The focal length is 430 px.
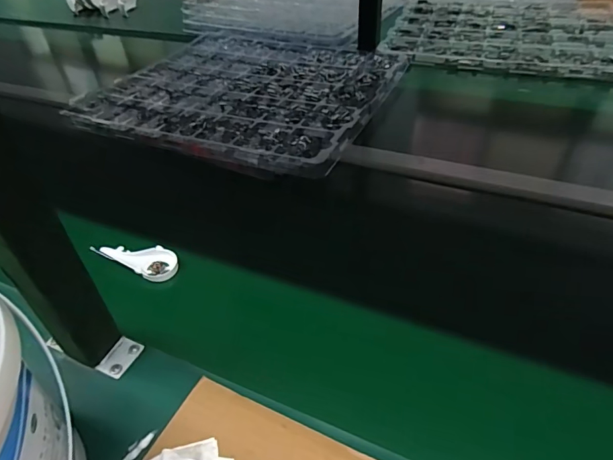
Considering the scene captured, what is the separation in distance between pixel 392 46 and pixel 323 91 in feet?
1.002

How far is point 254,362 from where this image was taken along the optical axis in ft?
2.077

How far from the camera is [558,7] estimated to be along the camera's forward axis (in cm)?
121.3

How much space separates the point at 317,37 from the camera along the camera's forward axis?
3.635ft

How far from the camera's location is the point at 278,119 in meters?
0.747

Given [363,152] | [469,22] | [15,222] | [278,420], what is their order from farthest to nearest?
[469,22] > [363,152] > [278,420] > [15,222]

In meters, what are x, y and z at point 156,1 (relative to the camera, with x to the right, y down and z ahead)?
(-0.535, -0.811, 1.525)

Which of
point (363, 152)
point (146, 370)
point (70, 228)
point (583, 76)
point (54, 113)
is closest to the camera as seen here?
point (146, 370)

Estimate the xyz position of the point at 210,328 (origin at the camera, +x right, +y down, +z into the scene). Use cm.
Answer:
(-13.3, 13.5, 58.8)

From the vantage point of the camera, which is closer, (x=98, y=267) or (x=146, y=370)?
(x=146, y=370)

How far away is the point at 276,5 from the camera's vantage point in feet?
4.186

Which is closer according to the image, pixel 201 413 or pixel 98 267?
pixel 201 413

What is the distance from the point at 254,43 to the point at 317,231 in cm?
62.9

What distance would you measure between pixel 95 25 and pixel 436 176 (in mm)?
1386

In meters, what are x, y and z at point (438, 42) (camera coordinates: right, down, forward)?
(0.312, -0.445, 1.048)

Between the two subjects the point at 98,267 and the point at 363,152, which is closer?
the point at 98,267

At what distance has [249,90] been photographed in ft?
2.855

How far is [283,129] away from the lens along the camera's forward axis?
0.712 m

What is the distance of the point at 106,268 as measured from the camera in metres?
0.534

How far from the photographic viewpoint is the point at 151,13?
1508mm

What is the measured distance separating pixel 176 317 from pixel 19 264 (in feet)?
0.844

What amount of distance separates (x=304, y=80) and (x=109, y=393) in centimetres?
69.8

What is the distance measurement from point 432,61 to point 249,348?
0.747 metres
